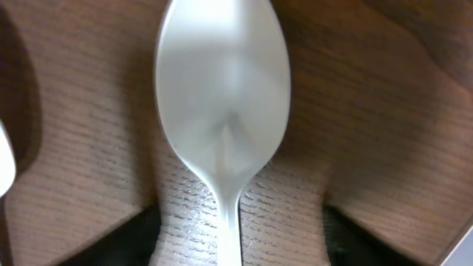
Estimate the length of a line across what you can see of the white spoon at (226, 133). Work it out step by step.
Physical span ≈ 3.7 cm
Opposite edges: (165, 133), (283, 133)
Apparent span = 283 - 165 = 118 px
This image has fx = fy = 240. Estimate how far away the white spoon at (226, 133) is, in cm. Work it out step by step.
Depth = focal length * physical span / apparent span = 240 * 3.7 / 118 = 7.5 cm
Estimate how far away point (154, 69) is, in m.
0.074
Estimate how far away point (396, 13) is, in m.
0.072
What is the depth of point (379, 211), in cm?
10.0
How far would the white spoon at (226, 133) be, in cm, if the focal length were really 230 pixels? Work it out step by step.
Depth = focal length * physical span / apparent span = 230 * 3.7 / 118 = 7.2 cm
